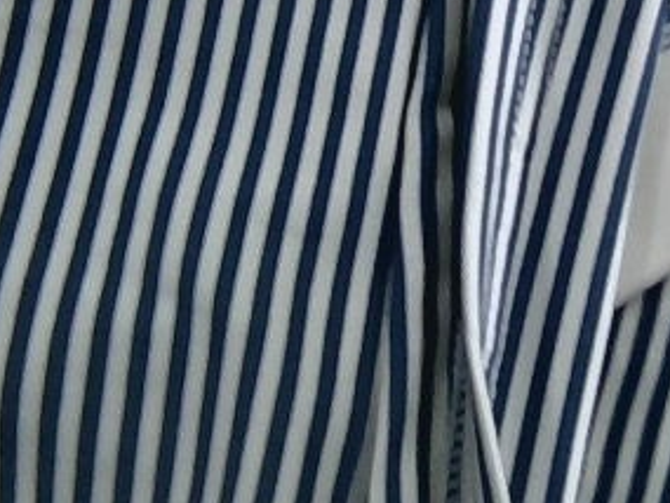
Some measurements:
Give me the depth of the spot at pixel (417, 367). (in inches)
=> Approximately 7.0 inches.
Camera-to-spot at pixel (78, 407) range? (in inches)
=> Approximately 7.0 inches.
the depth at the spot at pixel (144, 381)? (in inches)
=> Approximately 7.1 inches.
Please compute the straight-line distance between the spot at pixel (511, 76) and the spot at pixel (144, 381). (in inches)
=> Approximately 3.1 inches.
